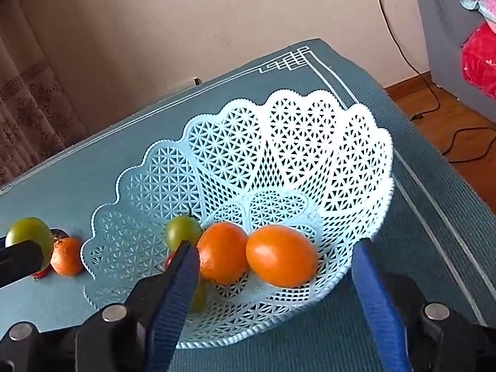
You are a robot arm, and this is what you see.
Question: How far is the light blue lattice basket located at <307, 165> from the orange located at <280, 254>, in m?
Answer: 0.103 meters.

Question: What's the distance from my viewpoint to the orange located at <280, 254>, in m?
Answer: 0.180 meters.

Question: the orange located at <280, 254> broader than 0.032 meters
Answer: Yes.

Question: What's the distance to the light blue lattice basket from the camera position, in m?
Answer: 0.268 meters.

